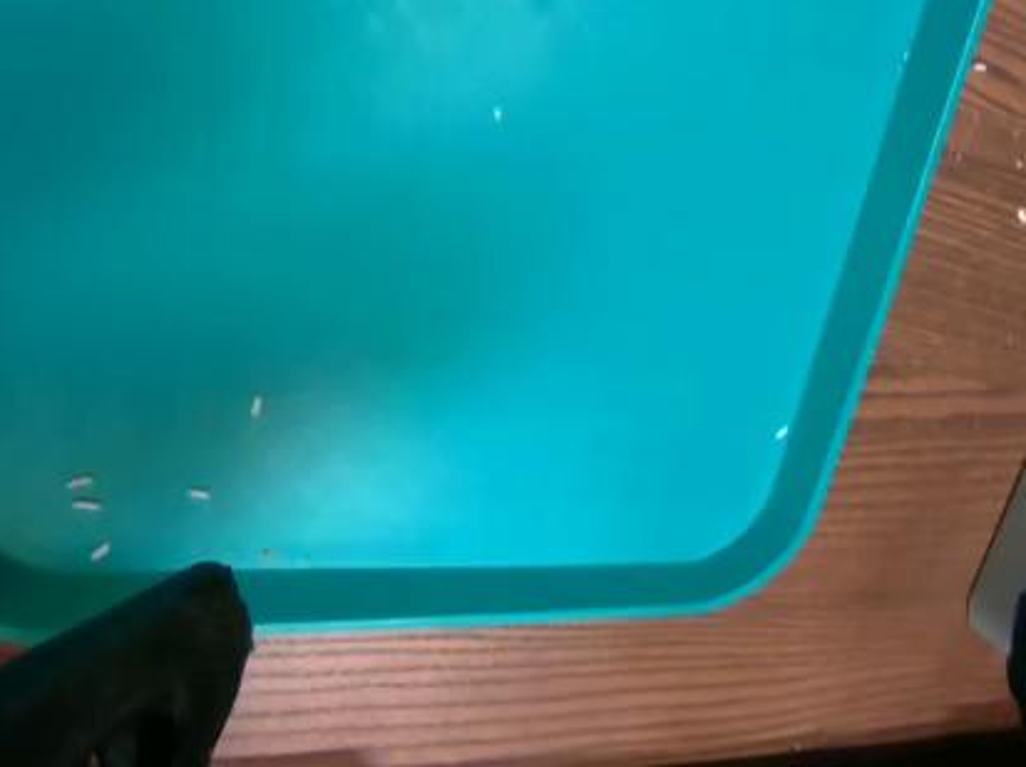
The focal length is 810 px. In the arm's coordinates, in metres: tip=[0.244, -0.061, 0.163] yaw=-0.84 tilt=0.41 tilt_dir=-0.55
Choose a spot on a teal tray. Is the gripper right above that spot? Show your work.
Teal tray: at (383, 182)
Where the gripper would land: (411, 256)
Gap right in the picture ~ -0.006 m
Gap up in the picture ~ 0.023 m
Picture right, in the arm's axes = (cos(yaw), sin(yaw)) = (cos(-0.84), sin(-0.84)) = (0.667, -0.745)
Picture up, in the arm's axes = (-sin(yaw), cos(yaw)) = (0.745, 0.667)
Move = gap right * picture right + gap up * picture up = -0.006 * (0.667, -0.745) + 0.023 * (0.745, 0.667) = (0.013, 0.020) m
New position = tip + move = (0.244, -0.061) + (0.013, 0.020) = (0.257, -0.041) m
Length of the move = sqrt(0.013**2 + 0.020**2) = 0.024 m
Lined up (within 0.02 m)? 0.024 >= 0.02, so no
